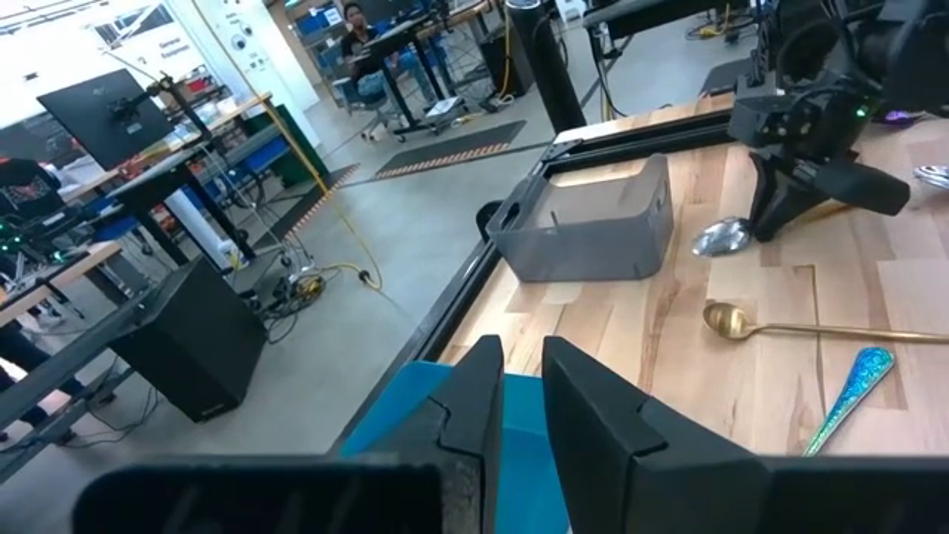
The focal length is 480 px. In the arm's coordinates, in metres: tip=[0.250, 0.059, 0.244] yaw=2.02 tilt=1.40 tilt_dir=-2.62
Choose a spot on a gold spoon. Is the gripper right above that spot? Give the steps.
Gold spoon: at (727, 318)
Spot straight below the gripper: below the image
Gap right in the image ≈ 0.124 m
Gap up in the image ≈ 0.250 m
Image right, in the arm's axes = (cos(yaw), sin(yaw)) = (cos(2.02), sin(2.02)) = (-0.434, 0.901)
Image up, in the arm's axes = (-sin(yaw), cos(yaw)) = (-0.901, -0.434)
Move = gap right × image right + gap up × image up = 0.124 × (-0.434, 0.901) + 0.250 × (-0.901, -0.434) = (-0.279, 0.003) m
Target = tip + move = (0.250, 0.059) + (-0.279, 0.003) = (-0.029, 0.062) m
Length of the move = √((-0.279)² + 0.003²) = 0.279 m
Lined up (within 0.02 m)? 0.279 ≥ 0.02, so no
